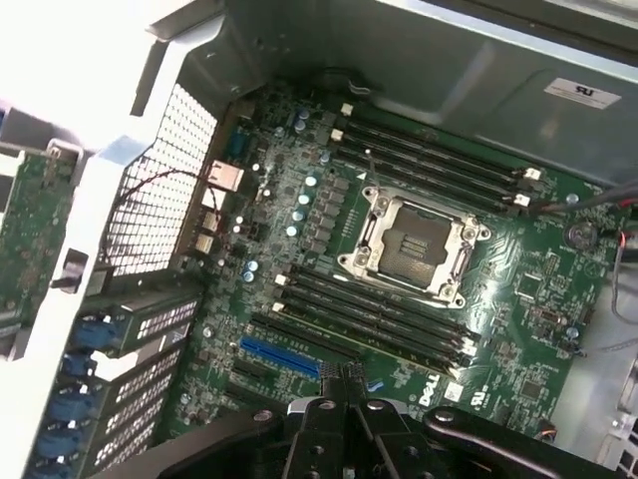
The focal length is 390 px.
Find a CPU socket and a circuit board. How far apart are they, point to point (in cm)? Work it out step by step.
CPU socket: at (415, 244), depth ≈ 30.3 cm
Circuit board: at (488, 354), depth ≈ 30.1 cm
Offset in the image plane ≈ 10.2 cm
Depth offset = 30.3 - 30.1 = 0.2 cm
Distance = √(offset in the image plane² + depth offset²) = √(10.2² + 0.2²) = 10.2 cm
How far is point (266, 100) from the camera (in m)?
0.313
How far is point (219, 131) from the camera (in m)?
0.287
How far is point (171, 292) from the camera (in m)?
0.269
